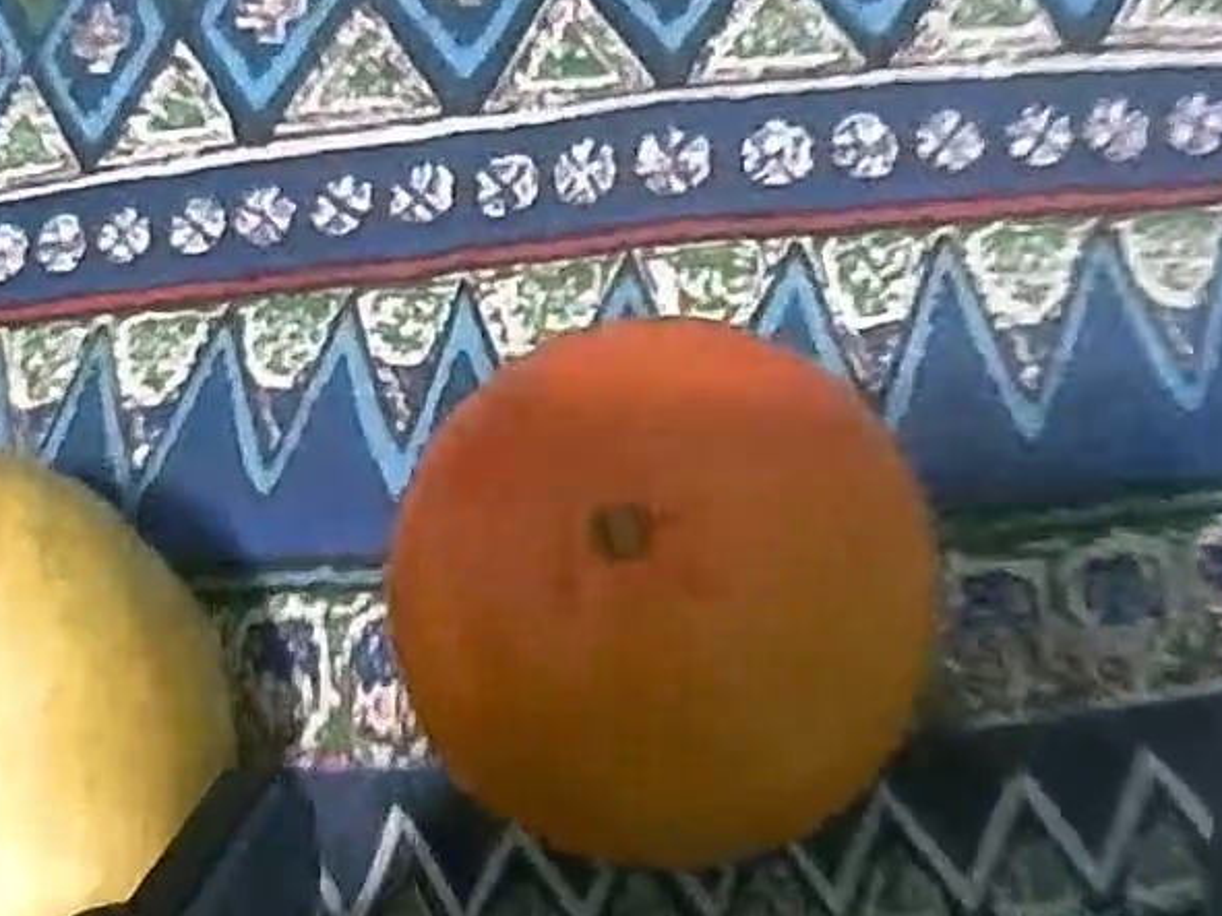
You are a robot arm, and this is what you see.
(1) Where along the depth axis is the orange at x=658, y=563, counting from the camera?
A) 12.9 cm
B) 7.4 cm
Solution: A
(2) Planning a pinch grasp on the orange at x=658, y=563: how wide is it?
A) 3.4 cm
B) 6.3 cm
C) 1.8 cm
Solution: B
